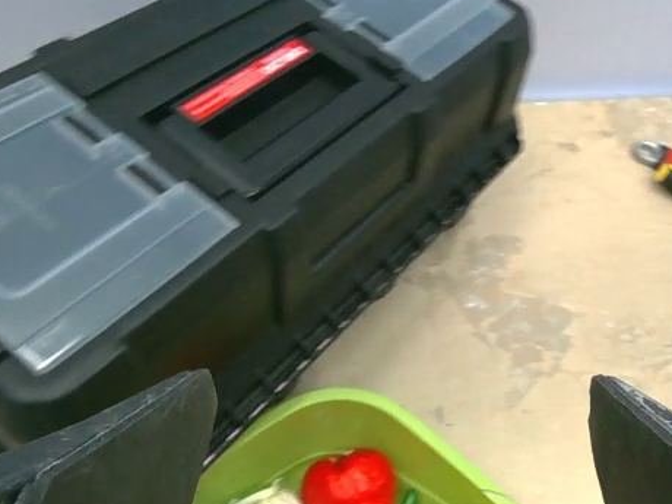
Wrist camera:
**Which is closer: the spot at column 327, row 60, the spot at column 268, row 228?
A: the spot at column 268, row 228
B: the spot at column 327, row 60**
A: the spot at column 268, row 228

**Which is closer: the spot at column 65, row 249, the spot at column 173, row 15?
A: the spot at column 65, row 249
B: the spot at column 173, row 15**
A: the spot at column 65, row 249

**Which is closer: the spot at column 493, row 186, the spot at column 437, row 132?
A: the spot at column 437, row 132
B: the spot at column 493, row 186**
A: the spot at column 437, row 132

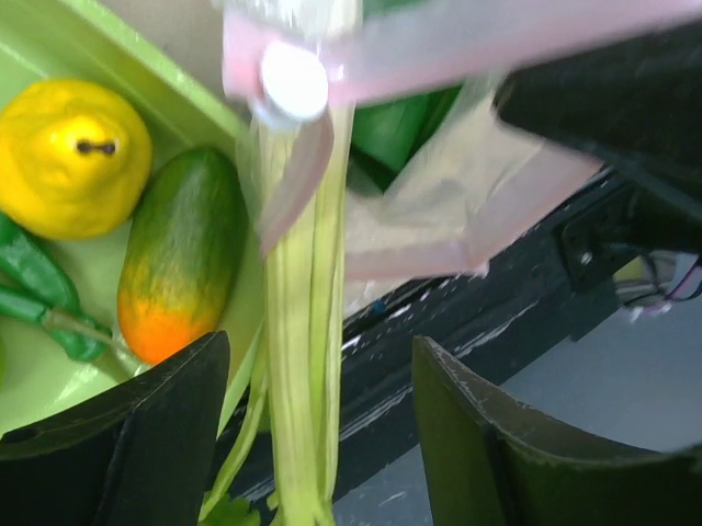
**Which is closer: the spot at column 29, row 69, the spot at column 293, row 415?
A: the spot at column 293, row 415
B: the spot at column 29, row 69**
A: the spot at column 293, row 415

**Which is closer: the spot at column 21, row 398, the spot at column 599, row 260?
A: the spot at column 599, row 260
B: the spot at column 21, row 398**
B: the spot at column 21, row 398

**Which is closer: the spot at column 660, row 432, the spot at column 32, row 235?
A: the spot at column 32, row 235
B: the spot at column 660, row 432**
A: the spot at column 32, row 235

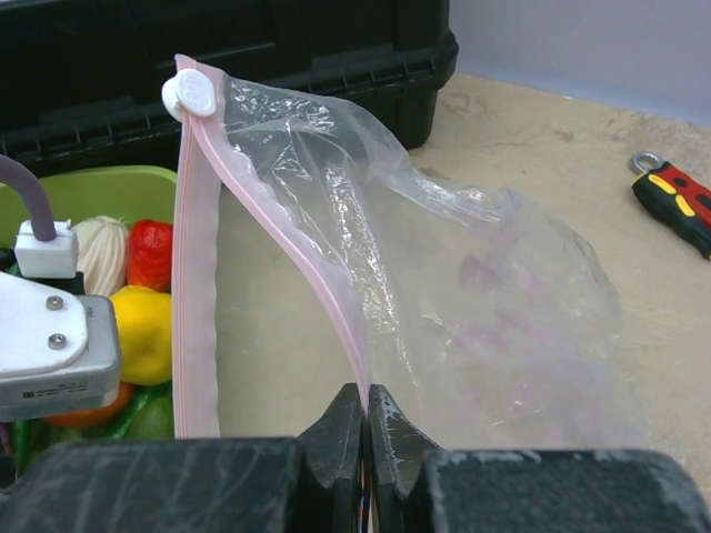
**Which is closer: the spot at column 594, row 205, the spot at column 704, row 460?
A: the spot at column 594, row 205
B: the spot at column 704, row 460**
B: the spot at column 704, row 460

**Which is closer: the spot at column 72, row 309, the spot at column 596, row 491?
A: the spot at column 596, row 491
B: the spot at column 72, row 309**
A: the spot at column 596, row 491

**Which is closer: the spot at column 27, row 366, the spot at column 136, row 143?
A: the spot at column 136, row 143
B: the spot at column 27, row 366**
B: the spot at column 27, row 366

